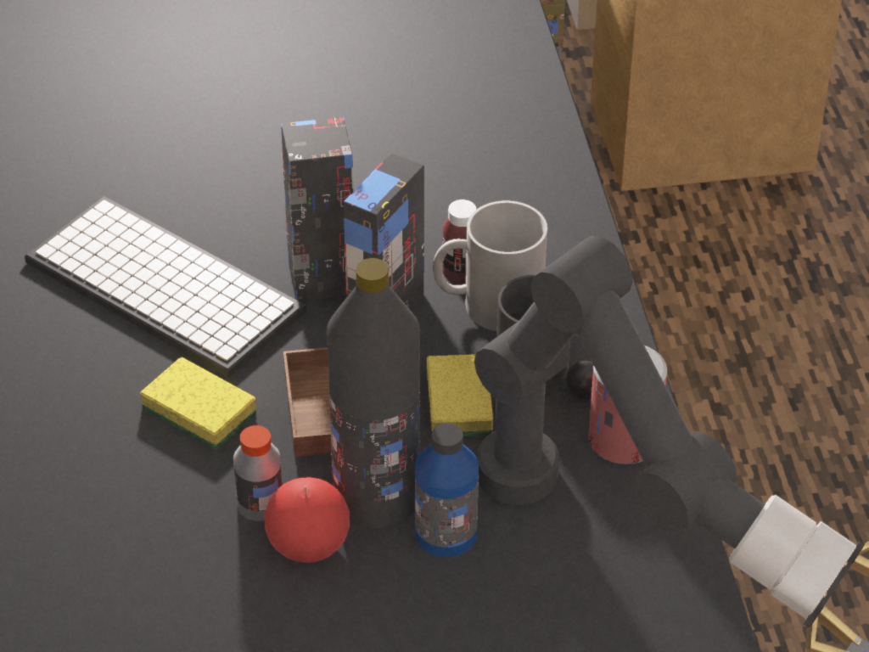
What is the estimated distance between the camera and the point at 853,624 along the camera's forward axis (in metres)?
3.197

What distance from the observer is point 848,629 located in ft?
6.584

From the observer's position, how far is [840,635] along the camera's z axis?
2019 millimetres

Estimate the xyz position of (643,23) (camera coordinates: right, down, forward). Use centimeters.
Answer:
(33.0, -47.8, 362.1)

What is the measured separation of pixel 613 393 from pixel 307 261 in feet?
1.773

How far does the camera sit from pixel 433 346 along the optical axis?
248.4cm

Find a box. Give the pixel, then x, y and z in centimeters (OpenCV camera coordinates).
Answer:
[316, 205], at (-12.5, -12.9, 244.1)

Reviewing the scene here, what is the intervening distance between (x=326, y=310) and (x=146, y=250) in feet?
0.719

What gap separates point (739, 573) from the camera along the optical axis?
326.3 cm

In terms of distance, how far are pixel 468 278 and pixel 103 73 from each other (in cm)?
62.0

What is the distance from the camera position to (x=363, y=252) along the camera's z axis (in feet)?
7.888

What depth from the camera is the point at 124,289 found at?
252.2cm

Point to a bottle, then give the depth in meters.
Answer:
(446,494), 2.205 meters

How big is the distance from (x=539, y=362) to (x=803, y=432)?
1364mm

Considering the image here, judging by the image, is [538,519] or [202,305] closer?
[538,519]

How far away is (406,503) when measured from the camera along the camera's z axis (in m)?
2.289

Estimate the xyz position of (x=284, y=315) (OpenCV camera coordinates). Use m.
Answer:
(-0.163, -0.012, 2.498)

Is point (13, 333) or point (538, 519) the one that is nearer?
point (538, 519)

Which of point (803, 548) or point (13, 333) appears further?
point (13, 333)
